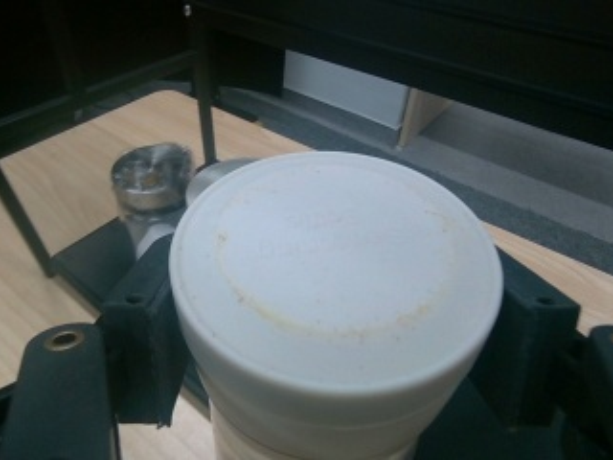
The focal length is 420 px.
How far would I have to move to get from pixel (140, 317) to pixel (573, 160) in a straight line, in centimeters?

Approximately 211.2 cm.

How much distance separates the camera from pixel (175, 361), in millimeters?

That's 78 mm.

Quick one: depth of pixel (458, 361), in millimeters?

Looks like 62 mm.

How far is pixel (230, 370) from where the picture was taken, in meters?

The depth is 0.061 m.

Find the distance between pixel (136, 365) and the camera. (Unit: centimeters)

I'd estimate 7.0 cm.

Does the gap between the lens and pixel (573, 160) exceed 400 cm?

No.

